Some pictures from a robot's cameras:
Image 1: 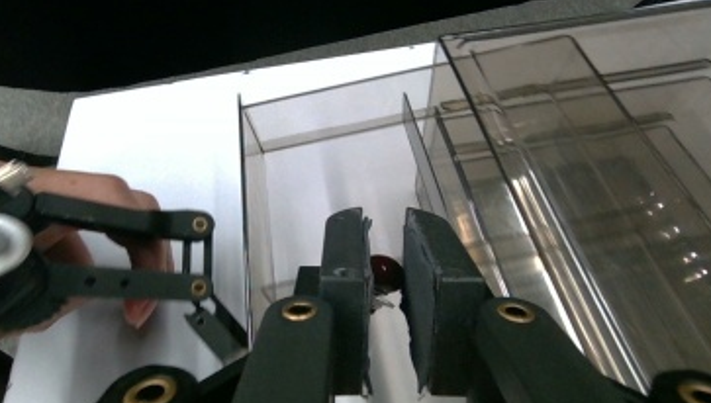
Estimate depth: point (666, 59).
approx. 20.1 centimeters
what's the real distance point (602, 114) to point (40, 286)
approx. 19.8 centimeters
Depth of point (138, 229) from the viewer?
approx. 13.3 centimeters
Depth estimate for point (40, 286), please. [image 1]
approx. 12.1 centimeters
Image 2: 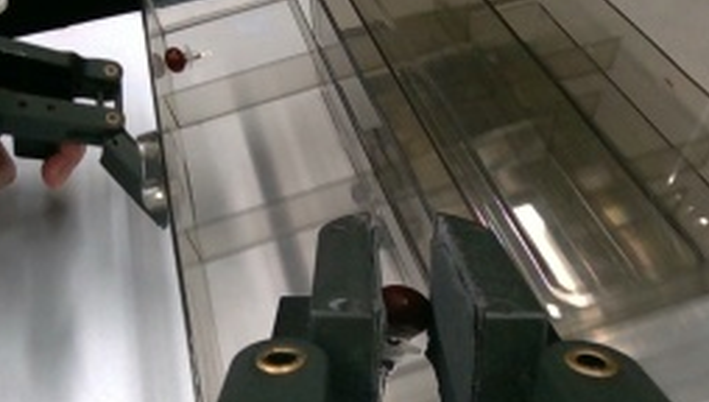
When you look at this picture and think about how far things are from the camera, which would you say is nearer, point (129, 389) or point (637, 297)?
point (637, 297)
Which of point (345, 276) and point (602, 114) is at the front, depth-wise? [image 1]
point (345, 276)
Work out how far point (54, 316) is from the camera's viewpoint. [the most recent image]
approx. 27.4 centimeters
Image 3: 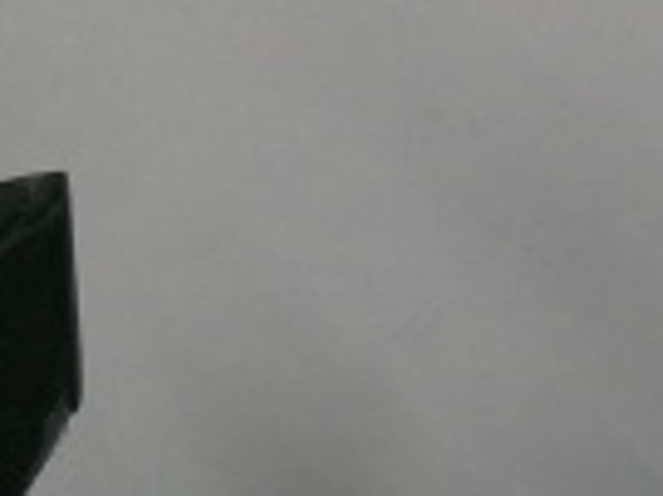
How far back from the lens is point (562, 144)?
approx. 16.6 centimeters
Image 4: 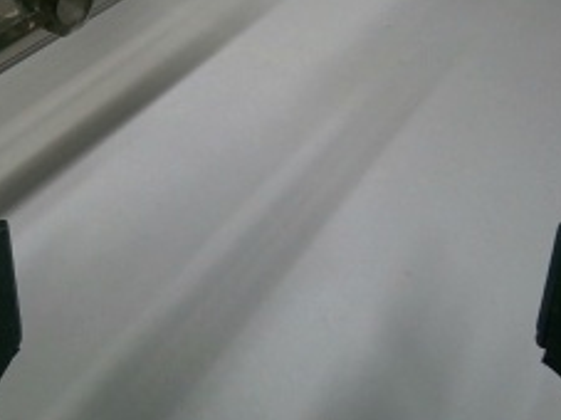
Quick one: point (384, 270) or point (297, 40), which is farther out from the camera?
point (297, 40)
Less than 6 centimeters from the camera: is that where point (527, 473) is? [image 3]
no
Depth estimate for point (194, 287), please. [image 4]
approx. 13.7 centimeters
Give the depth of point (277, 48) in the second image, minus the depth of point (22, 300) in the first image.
20.7 centimeters
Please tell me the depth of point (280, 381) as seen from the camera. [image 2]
approx. 6.7 centimeters
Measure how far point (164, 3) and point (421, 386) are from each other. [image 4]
approx. 16.7 centimeters
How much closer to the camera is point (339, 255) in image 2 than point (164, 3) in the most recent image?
11.9 centimeters
